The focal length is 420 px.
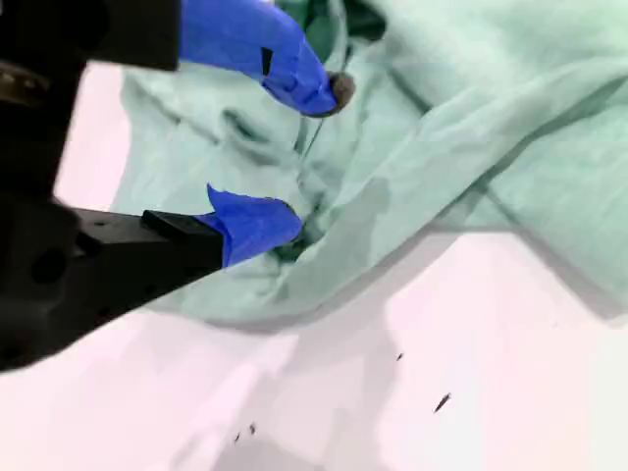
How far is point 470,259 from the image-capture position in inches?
6.31

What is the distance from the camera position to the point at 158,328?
0.22m

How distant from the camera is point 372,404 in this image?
0.16 metres

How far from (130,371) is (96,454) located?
0.04 m

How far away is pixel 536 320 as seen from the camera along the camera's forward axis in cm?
14.5

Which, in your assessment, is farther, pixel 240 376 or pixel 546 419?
pixel 240 376

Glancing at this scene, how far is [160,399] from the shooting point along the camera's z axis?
0.20 meters

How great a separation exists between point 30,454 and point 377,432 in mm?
195

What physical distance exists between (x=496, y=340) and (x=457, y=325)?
0.01m

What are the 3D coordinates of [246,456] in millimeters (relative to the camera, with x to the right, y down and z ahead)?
(-36, 103, 175)

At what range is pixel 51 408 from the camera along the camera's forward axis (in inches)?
9.11

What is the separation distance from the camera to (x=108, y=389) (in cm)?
21.8

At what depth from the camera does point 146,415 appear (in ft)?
0.67

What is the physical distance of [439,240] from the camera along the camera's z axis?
0.17 metres

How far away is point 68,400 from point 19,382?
0.152 feet

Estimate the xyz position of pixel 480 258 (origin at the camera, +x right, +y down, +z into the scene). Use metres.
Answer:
(0.054, 0.013, 0.159)

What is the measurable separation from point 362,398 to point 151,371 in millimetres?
111

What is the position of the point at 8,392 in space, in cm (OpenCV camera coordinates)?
(-18.8, 10.5, 25.0)

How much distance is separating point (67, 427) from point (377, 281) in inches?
7.27
